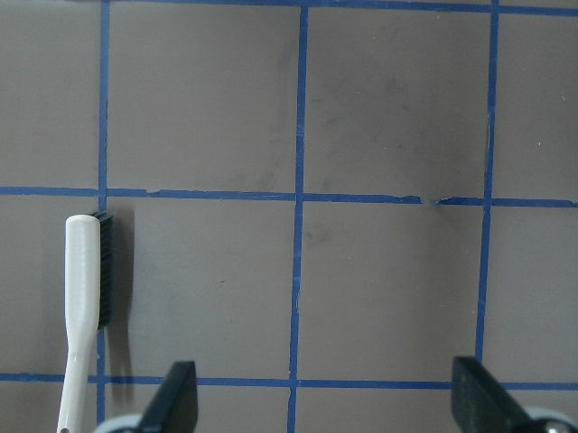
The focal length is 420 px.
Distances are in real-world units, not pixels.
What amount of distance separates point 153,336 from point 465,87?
49.8cm

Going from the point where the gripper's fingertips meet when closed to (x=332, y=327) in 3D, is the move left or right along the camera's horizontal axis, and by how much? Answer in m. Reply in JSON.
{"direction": "right", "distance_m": 0.038}

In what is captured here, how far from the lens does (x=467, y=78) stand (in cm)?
51.2

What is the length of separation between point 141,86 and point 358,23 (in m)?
0.275

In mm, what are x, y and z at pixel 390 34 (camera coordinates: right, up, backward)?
(117, 218, -507)

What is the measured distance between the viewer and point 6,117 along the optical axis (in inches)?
20.00

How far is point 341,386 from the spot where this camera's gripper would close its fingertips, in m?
0.409

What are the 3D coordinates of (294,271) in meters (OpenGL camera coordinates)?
(0.001, -0.072, -0.523)

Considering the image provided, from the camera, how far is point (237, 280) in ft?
1.717

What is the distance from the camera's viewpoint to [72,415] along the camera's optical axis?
1.491 ft

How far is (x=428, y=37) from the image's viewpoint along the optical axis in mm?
508

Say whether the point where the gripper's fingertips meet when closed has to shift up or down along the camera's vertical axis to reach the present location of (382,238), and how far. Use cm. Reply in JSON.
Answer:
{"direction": "up", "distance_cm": 2.9}

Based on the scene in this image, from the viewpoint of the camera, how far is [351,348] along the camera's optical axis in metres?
0.530

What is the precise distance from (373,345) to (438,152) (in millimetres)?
257

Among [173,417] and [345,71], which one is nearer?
[173,417]

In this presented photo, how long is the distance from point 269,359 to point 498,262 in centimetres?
31.5

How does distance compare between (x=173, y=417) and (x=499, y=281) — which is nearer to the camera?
(x=173, y=417)

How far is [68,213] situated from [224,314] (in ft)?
0.758

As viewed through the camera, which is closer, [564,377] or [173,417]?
[173,417]

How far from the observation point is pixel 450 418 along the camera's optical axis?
537 millimetres

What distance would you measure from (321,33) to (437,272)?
12.96 inches

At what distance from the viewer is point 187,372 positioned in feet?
0.441

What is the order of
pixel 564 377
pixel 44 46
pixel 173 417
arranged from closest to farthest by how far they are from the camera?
pixel 173 417 → pixel 44 46 → pixel 564 377

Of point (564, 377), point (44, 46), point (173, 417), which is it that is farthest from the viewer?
point (564, 377)

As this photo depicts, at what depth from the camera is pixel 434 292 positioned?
0.527 metres

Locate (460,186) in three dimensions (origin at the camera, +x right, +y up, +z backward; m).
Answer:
(0.206, 0.034, -0.520)

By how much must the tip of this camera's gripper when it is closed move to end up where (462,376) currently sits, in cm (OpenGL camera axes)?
(4.4, 0.7, 2.3)
